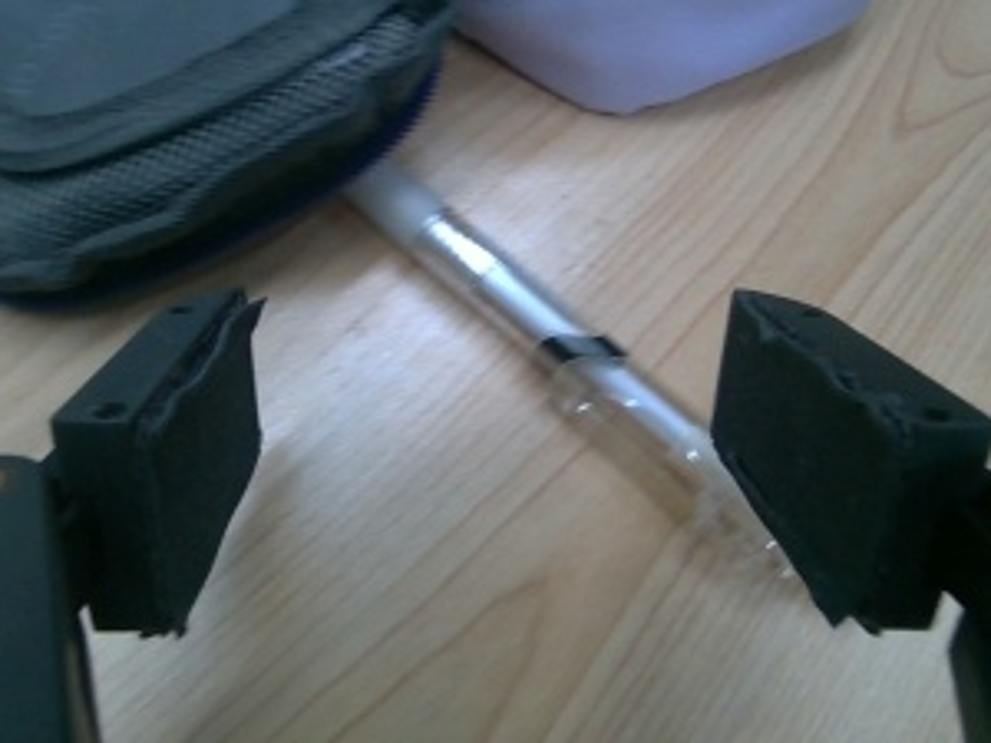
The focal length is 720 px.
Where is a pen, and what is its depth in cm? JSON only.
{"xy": [606, 391], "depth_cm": 12.6}
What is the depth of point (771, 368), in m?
0.090
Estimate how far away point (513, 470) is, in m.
0.125
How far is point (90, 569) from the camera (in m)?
0.072
